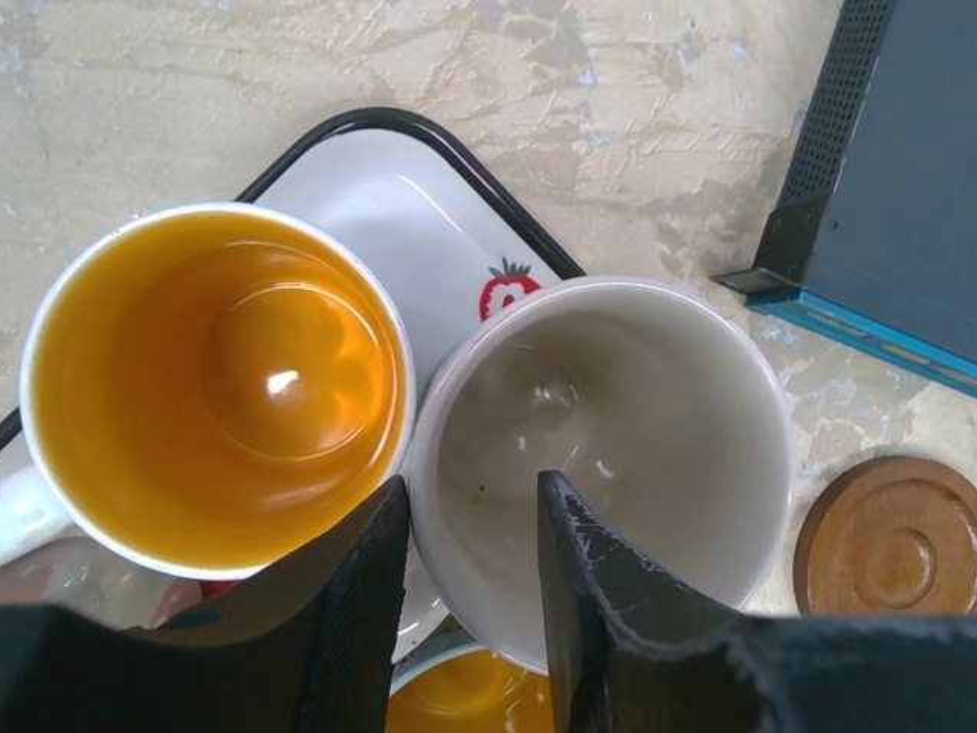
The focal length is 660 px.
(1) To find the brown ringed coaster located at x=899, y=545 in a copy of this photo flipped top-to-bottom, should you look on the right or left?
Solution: right
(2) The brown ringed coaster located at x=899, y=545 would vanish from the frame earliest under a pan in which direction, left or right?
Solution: left
